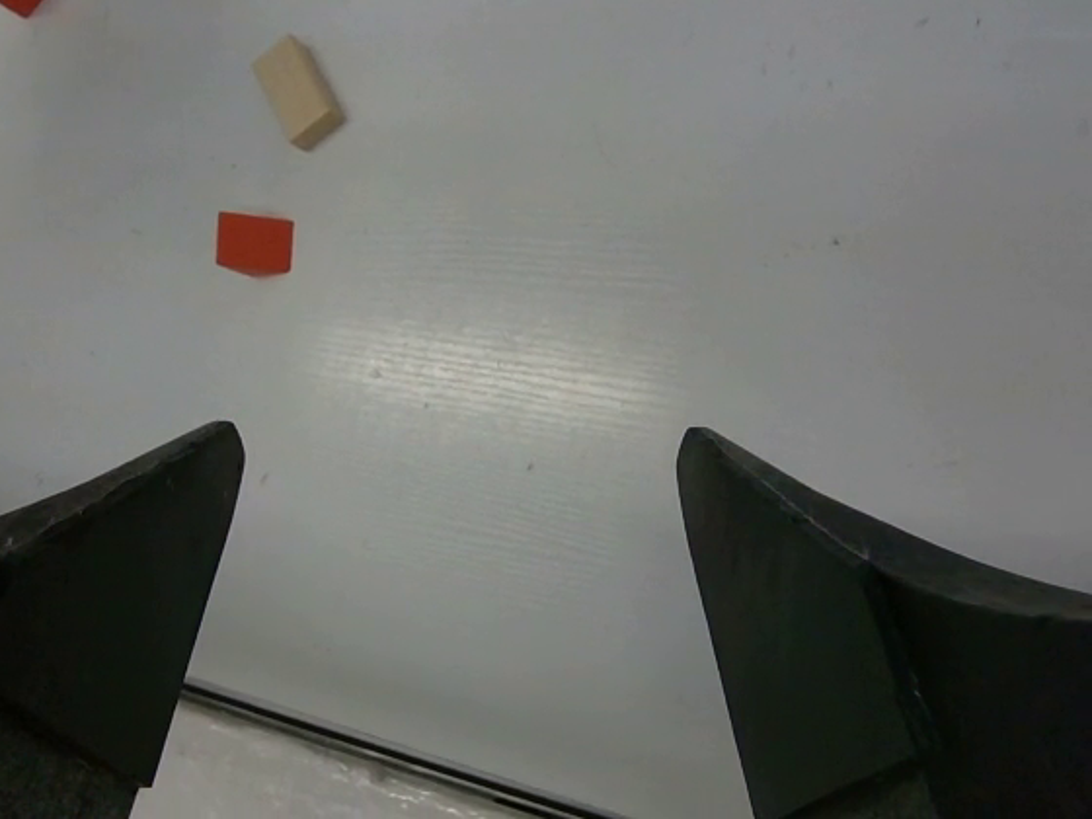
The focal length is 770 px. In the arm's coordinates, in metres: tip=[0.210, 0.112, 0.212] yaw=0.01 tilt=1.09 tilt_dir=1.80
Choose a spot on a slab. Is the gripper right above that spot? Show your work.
Slab: pixel (297, 90)
Where the gripper would land: (651, 464)
Error right in the image ≈ -0.176 m
Error up in the image ≈ 0.196 m
Image right, in the arm's axes = (cos(yaw), sin(yaw)) = (cos(0.01), sin(0.01)) = (1.000, 0.010)
Image up, in the arm's axes = (-sin(yaw), cos(yaw)) = (-0.010, 1.000)
Move = error right × image right + error up × image up = -0.176 × (1.000, 0.010) + 0.196 × (-0.010, 1.000) = (-0.178, 0.194) m
Target = tip + move = (0.210, 0.112) + (-0.178, 0.194) = (0.032, 0.306) m
Distance to move = √((-0.178)² + 0.194²) = 0.263 m
Lined up (within 0.02 m)? 0.263 ≥ 0.02, so no
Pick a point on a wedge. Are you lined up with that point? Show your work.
Wedge: pixel (254, 242)
Where the gripper would land: (651, 464)
Error right in the image ≈ -0.199 m
Error up in the image ≈ 0.115 m
Image right, in the arm's axes = (cos(yaw), sin(yaw)) = (cos(0.01), sin(0.01)) = (1.000, 0.010)
Image up, in the arm's axes = (-sin(yaw), cos(yaw)) = (-0.010, 1.000)
Move = error right × image right + error up × image up = -0.199 × (1.000, 0.010) + 0.115 × (-0.010, 1.000) = (-0.200, 0.113) m
Target = tip + move = (0.210, 0.112) + (-0.200, 0.113) = (0.010, 0.225) m
Distance to move = √((-0.200)² + 0.113²) = 0.230 m
Lined up (within 0.02 m)? 0.230 ≥ 0.02, so no
